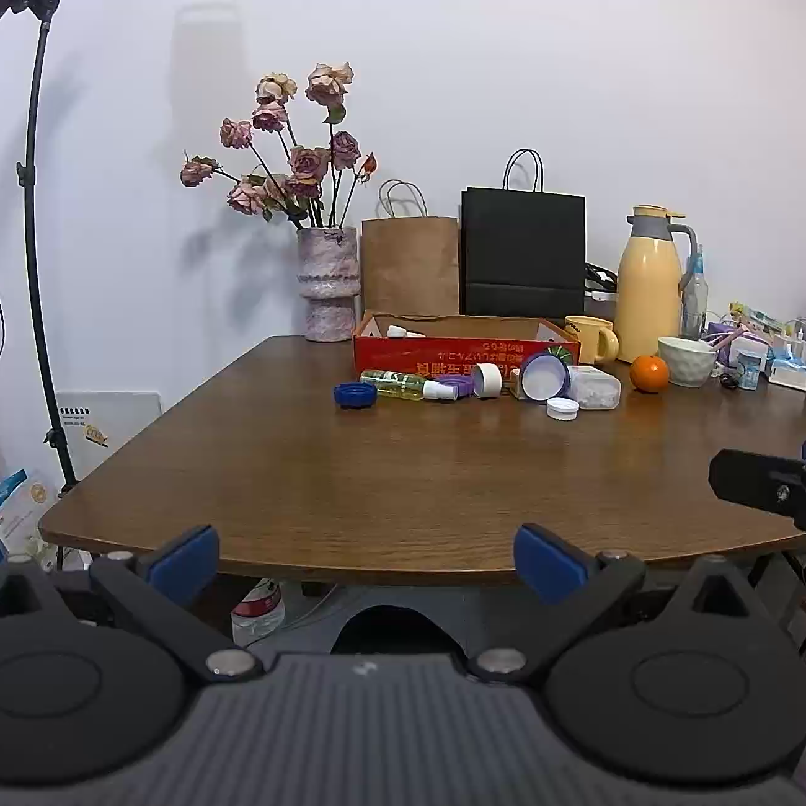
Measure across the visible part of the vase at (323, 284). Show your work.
Actual size ≈ 12.4 cm
Edges: (300, 285), (360, 283)
Apparent size = √((360 − 300)² + (285 − 283)²) = 60 px
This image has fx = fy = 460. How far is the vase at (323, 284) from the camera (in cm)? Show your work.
Distance from the camera = focal length × actual size ÷ apparent size = 460 × 12.4 ÷ 60 = 95.1 cm
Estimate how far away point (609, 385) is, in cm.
55.0
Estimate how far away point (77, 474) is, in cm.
130.3
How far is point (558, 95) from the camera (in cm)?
82.1
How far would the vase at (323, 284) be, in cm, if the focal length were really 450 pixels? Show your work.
Distance from the camera = focal length × actual size ÷ apparent size = 450 × 12.4 ÷ 60 = 93.0 cm
